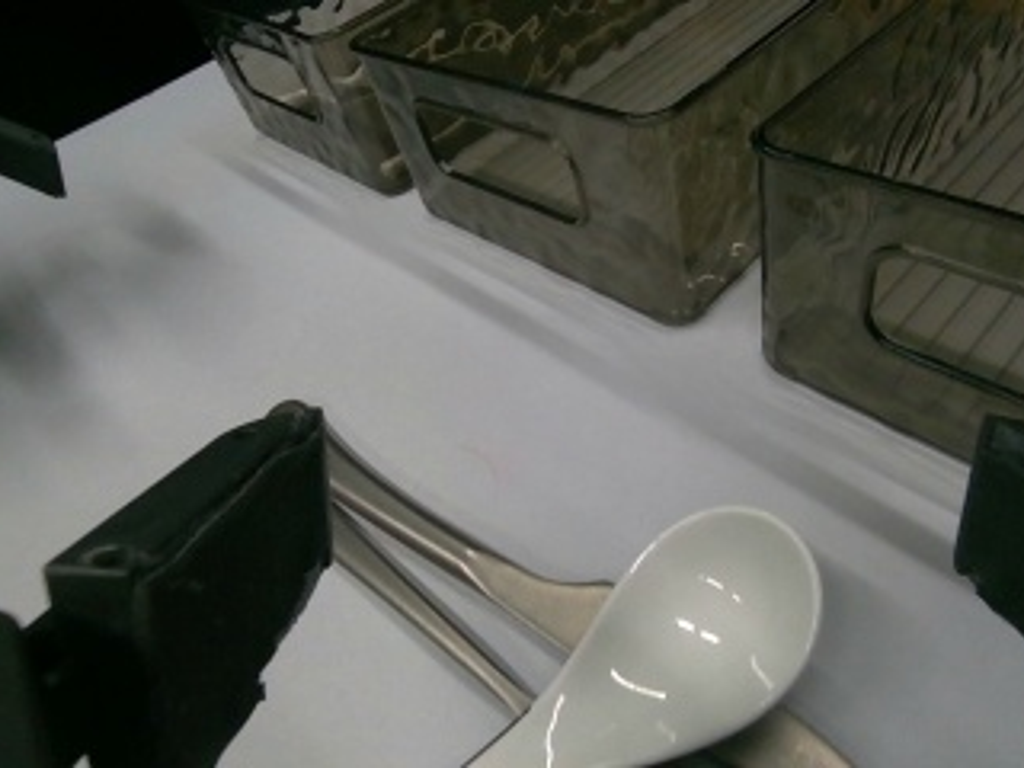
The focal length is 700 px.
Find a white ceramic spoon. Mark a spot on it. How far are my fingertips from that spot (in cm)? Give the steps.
Where the fingertips would meet: pixel (627, 424), depth ≈ 11.2 cm
White ceramic spoon: pixel (689, 657), depth ≈ 14.4 cm
Ahead = object depth − fingertip depth = 14.4 − 11.2 = 3.2 cm
Right of the fingertips ≈ 1.6 cm
Down from the fingertips ≈ 5.0 cm
Distance = √(ahead² + right² + down²) = √(3.2² + 1.6² + 5.0²) = 6.1 cm
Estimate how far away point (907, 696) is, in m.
0.146
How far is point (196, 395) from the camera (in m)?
0.265
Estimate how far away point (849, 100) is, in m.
0.184
